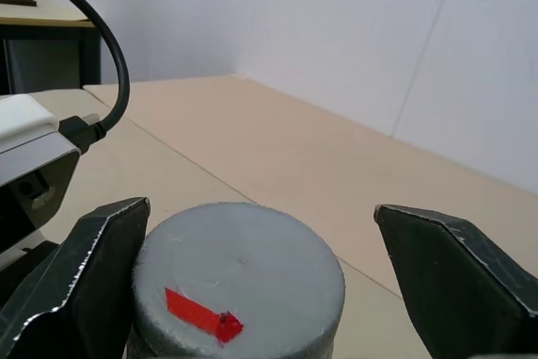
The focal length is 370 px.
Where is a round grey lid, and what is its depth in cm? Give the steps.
Position in the image: (245, 260)
Edge pixels: (133, 273), (344, 290)
Apparent span = sqrt((344 - 133)^2 + (290 - 273)^2) = 212 px
True span ≈ 4.5 cm
Distance = focal length * true span / apparent span = 370 * 4.5 / 212 = 7.9 cm
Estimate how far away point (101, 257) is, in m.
0.07
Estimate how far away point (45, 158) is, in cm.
12.2
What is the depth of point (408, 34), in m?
0.62
